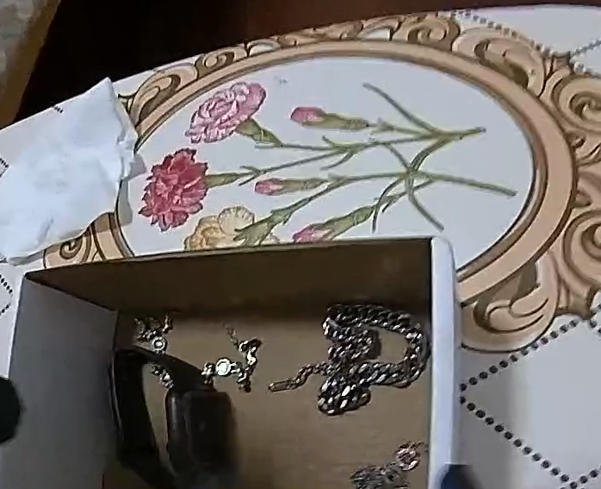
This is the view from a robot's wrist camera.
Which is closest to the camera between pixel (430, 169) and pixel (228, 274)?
pixel (228, 274)
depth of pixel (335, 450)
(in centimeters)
20.9
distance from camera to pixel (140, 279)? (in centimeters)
21.3
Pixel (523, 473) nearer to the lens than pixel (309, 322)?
Yep
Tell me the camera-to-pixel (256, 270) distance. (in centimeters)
19.5
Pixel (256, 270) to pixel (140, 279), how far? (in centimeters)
5.3
